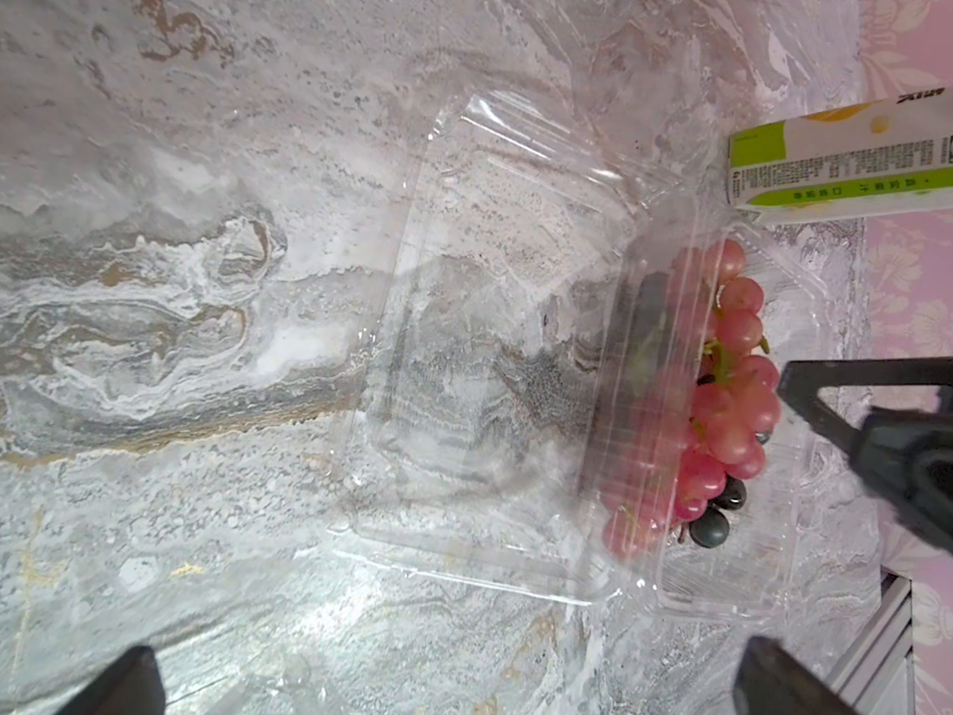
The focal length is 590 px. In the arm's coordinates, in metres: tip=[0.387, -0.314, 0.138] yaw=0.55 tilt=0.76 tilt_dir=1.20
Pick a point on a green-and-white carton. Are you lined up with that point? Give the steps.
Green-and-white carton: at (890, 165)
Going straight down, the gripper lands at: (228, 489)
Error right in the picture ~ 0.297 m
Error up in the picture ~ 0.123 m
Picture right, in the arm's axes = (cos(yaw), sin(yaw)) = (cos(0.55), sin(0.55)) = (0.853, 0.523)
Picture up, in the arm's axes = (-sin(yaw), cos(yaw)) = (-0.523, 0.853)
Move = error right * picture right + error up * picture up = 0.297 * (0.853, 0.523) + 0.123 * (-0.523, 0.853) = (0.189, 0.260) m
Goal = tip + move = (0.387, -0.314) + (0.189, 0.260) = (0.576, -0.054) m
Distance to move = sqrt(0.189**2 + 0.260**2) = 0.321 m
Lined up (within 0.02 m)? 0.321 >= 0.02, so no
